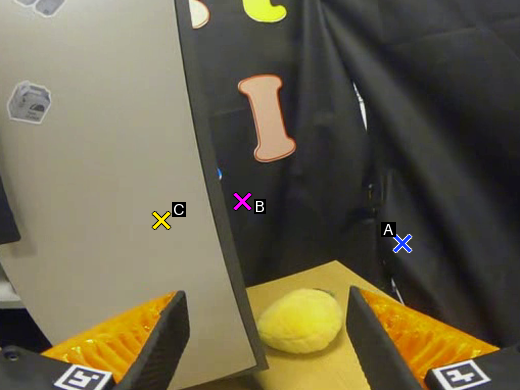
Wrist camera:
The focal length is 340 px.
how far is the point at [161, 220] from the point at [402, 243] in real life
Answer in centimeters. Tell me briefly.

It's about 91 cm.

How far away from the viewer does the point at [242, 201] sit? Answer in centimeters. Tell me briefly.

The depth is 100 cm.

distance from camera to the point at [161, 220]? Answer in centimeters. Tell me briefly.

Roughly 33 cm from the viewpoint.

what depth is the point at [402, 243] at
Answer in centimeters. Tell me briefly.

Roughly 102 cm.

